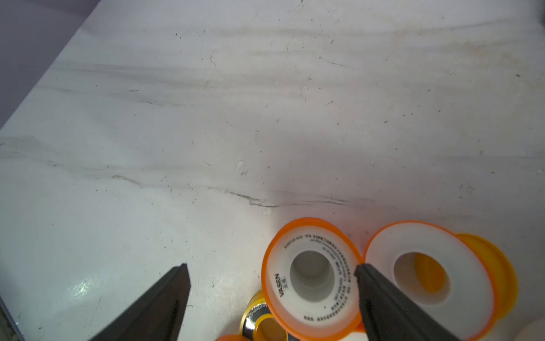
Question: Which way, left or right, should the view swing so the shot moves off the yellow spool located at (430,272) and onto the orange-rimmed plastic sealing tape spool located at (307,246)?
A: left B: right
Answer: A: left

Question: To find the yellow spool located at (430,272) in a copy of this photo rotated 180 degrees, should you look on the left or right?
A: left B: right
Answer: A: left

